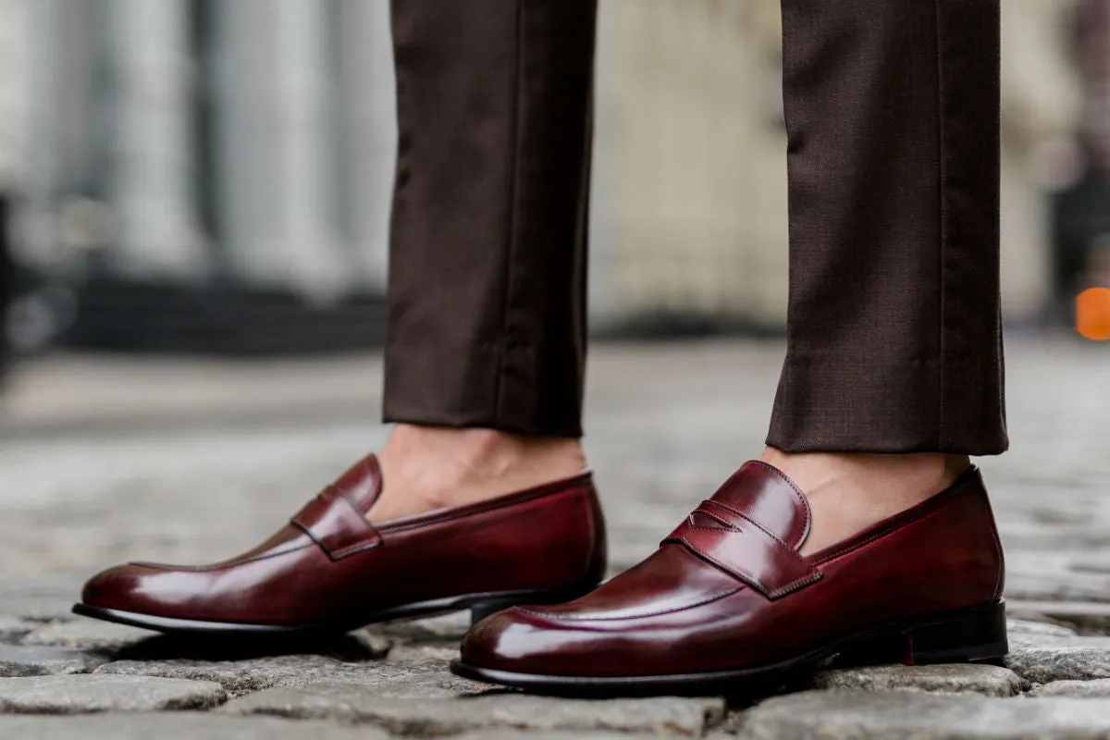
### The burgundy leather shoe at (762, 599) — real length? Give it in inches.
about 10.9 in

### I'm about to grab the burgundy leather shoe at (762, 599). How wide is it? Give it in inches.
about 4.1 in

### I'd like the distance from the camera to the black rubber sole at (850, 649). Give it in inches.
about 41.8 in

### Figure out the length of the black rubber sole at (850, 649). Give it in inches.
about 11.2 in

### Depth reading at the burgundy leather shoe at (762, 599)? Give it in inches.
about 40.4 in

